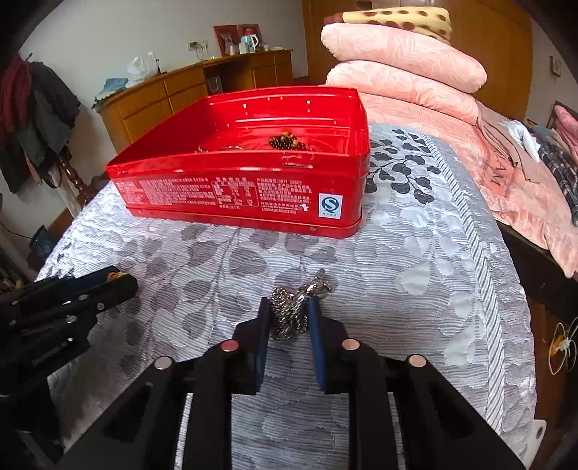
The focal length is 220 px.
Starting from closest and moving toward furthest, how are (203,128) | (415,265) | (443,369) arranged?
1. (443,369)
2. (415,265)
3. (203,128)

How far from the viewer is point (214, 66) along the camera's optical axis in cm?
139.3

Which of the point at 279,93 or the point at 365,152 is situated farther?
the point at 279,93

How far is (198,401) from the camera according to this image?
4.8cm

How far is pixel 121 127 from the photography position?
99.5 cm

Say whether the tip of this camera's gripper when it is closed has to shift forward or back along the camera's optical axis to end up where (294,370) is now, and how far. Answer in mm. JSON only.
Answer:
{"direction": "back", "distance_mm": 25}

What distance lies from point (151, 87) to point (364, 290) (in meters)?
1.699

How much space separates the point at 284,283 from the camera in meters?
0.139

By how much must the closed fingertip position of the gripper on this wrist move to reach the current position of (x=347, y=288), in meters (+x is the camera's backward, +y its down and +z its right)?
(-0.004, -0.011, 0.035)

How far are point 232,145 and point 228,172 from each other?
0.594 ft

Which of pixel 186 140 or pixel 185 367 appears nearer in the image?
pixel 185 367

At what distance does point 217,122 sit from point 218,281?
0.990ft

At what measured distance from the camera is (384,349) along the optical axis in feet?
0.344

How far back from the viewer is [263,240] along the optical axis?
165 millimetres

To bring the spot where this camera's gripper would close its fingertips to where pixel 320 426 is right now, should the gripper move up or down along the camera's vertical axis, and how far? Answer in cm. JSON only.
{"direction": "down", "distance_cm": 5.2}

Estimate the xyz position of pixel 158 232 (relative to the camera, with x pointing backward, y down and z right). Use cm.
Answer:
(-18.3, -1.3, -12.3)

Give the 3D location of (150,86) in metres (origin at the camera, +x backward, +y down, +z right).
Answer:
(-0.983, -1.073, -0.931)

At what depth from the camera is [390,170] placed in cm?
21.4

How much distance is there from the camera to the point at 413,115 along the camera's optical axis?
53.4 centimetres

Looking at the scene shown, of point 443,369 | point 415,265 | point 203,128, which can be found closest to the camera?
point 443,369

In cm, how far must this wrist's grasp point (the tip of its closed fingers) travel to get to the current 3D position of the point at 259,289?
2.3

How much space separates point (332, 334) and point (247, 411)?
2.48 inches

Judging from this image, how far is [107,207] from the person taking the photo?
0.228 metres

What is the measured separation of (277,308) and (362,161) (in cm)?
9.6

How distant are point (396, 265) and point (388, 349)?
0.059m

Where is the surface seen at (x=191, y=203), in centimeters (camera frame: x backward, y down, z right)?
(-16.6, -3.5, -7.9)

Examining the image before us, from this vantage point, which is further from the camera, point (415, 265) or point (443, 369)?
point (415, 265)
